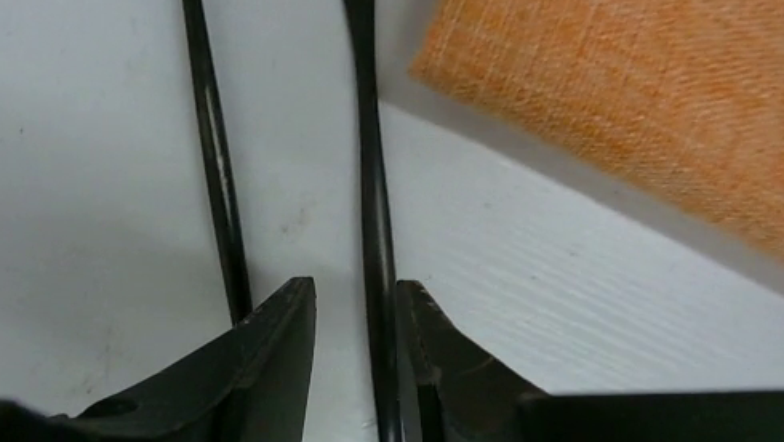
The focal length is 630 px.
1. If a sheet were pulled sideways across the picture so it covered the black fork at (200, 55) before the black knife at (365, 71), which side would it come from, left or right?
left
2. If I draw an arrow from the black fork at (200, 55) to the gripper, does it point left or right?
right
